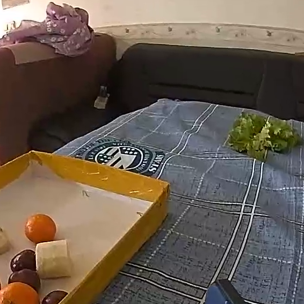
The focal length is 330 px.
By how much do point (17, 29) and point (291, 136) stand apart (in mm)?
1422

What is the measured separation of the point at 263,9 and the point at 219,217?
1.59m

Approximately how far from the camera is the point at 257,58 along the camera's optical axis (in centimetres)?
156.3

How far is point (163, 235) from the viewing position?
36.8 centimetres

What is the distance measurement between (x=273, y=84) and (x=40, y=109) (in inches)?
44.92

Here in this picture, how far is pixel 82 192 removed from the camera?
44.7 centimetres

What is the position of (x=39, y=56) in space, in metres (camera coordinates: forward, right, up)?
(1.476, -0.524, 0.470)

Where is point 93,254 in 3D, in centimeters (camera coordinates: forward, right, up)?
(32.9, -6.0, -10.7)

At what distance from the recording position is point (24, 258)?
284mm

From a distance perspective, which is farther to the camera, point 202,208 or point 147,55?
point 147,55

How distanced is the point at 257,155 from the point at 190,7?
4.904 feet

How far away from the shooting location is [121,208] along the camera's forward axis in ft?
1.37

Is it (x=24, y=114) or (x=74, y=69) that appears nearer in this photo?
(x=24, y=114)

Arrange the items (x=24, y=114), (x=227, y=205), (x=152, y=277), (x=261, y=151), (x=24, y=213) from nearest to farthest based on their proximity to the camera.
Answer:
(x=152, y=277)
(x=24, y=213)
(x=227, y=205)
(x=261, y=151)
(x=24, y=114)

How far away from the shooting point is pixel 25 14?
231.2 centimetres

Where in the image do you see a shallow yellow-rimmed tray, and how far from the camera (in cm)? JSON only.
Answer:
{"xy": [124, 178], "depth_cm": 42.6}

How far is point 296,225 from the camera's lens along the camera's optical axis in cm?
38.5

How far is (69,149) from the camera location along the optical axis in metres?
0.59
